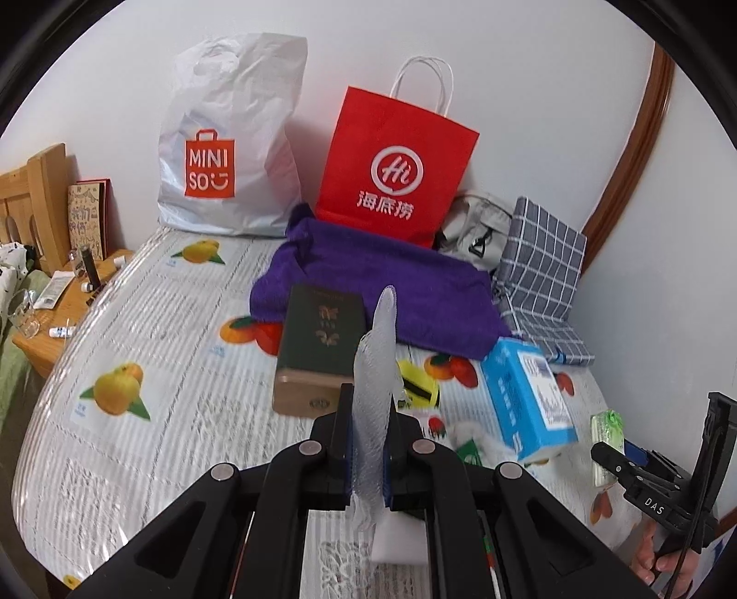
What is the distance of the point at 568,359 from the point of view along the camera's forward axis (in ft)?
1.448

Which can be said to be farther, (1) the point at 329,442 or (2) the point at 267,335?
(2) the point at 267,335

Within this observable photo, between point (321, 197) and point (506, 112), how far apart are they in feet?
1.421

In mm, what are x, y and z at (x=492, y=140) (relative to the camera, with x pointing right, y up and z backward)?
(272, 379, -467)

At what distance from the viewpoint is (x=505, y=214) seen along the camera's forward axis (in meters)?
0.472

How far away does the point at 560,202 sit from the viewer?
560mm

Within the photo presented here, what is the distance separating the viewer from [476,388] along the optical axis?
0.347 metres

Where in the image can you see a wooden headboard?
[31,202]

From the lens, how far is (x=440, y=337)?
0.351 m

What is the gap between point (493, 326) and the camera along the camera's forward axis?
1.342 ft

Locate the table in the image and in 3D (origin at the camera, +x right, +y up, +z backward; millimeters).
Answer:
[151, 322], at (-246, -3, -261)

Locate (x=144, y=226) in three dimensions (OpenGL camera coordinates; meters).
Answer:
(-0.557, 0.238, -0.534)

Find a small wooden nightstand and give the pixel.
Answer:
[55, 318]

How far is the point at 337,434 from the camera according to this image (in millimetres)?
79

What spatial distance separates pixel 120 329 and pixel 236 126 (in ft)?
0.936

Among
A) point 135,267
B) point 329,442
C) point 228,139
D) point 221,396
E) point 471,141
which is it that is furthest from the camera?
point 471,141

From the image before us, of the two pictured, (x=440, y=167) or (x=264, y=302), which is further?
(x=440, y=167)

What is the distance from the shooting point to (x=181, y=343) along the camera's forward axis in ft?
0.852

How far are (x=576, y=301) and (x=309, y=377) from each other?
2.675 feet

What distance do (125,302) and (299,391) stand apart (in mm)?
264
